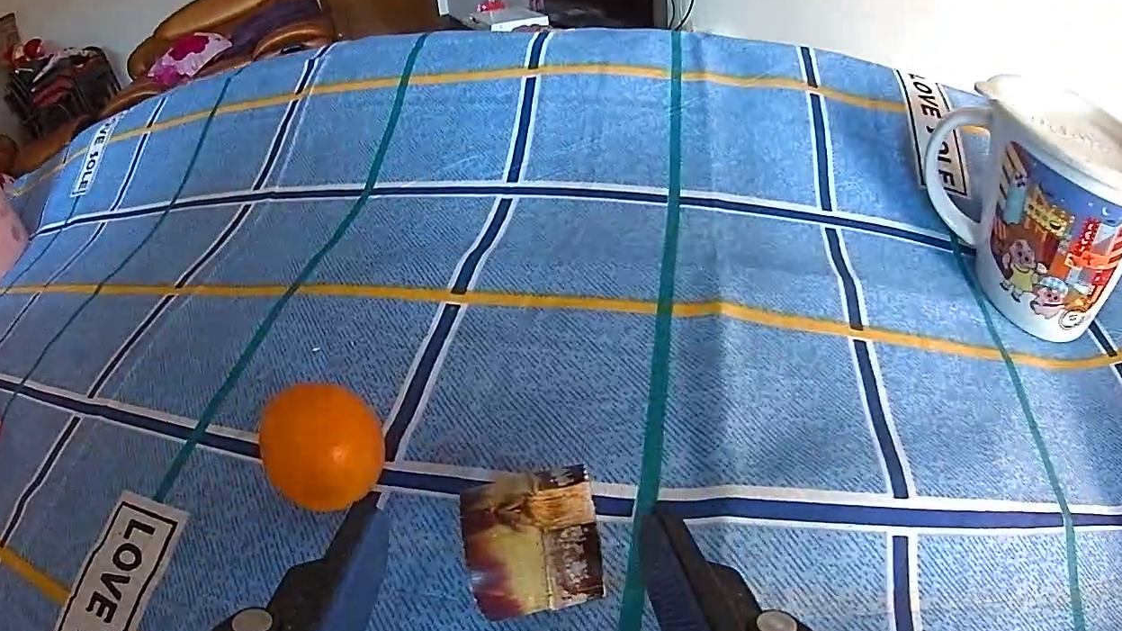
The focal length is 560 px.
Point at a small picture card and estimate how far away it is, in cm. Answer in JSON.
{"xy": [533, 542], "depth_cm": 11.2}
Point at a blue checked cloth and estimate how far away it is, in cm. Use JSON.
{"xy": [756, 383], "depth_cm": 16.6}
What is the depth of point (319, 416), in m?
0.14
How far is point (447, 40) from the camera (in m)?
0.29
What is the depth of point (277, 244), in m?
0.26
